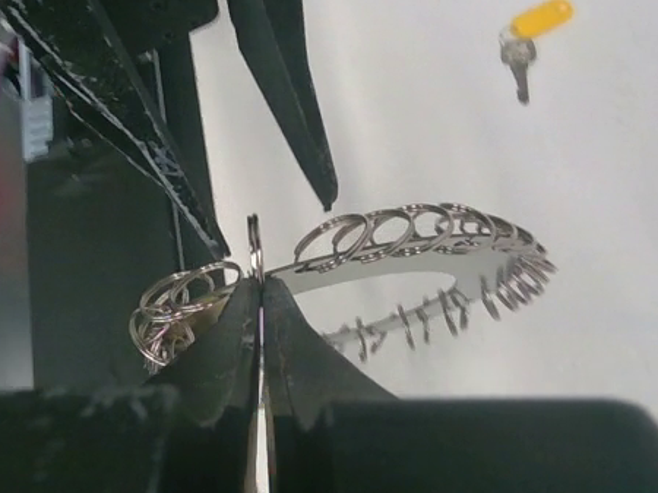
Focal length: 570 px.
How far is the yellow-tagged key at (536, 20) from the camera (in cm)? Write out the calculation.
Actual size ≈ 4.8 cm
Edges: (512, 33), (570, 4)
Apparent size = sqrt((570 - 512)^2 + (33 - 4)^2) = 65 px
Distance = focal length * actual size / apparent size = 570 * 4.8 / 65 = 42.1 cm
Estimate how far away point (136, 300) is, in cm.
44.7
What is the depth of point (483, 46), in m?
0.441
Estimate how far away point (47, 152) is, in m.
0.497
